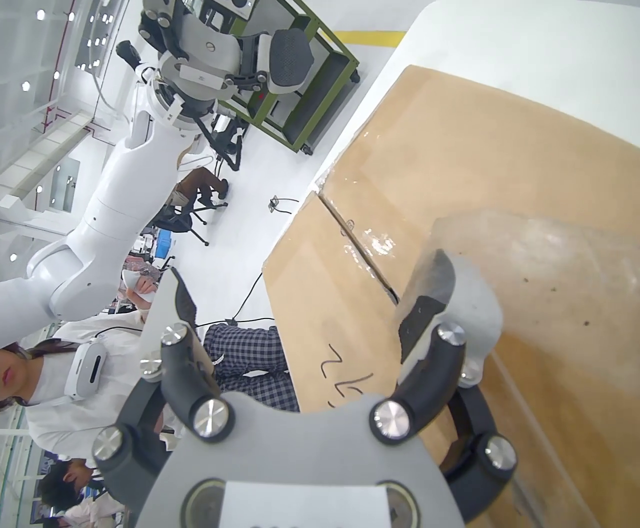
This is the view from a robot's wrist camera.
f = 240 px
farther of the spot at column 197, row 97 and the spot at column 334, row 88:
The spot at column 334, row 88
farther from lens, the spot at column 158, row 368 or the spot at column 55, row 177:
The spot at column 55, row 177
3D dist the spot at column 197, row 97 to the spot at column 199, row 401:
28.7 centimeters
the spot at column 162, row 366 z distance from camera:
7.2 centimeters
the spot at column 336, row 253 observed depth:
19.2 centimeters
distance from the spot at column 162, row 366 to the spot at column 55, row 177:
674.7 centimeters
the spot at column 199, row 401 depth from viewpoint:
6.2 centimeters
